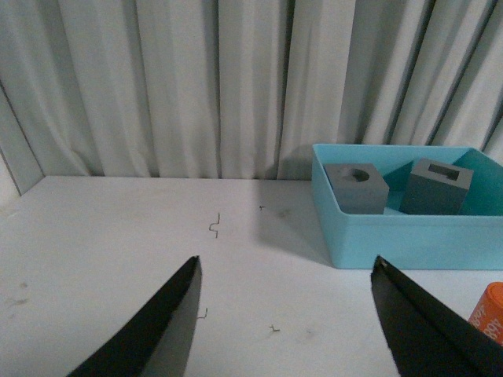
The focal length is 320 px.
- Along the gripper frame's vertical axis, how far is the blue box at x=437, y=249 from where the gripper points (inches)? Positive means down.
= +8.3
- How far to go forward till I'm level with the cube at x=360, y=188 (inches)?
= 13.8
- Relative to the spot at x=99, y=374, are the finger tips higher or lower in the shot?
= higher
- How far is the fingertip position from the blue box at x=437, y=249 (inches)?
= 16.3
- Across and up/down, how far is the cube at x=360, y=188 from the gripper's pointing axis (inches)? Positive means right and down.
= (+6.4, +6.7)
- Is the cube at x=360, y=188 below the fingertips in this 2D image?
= no
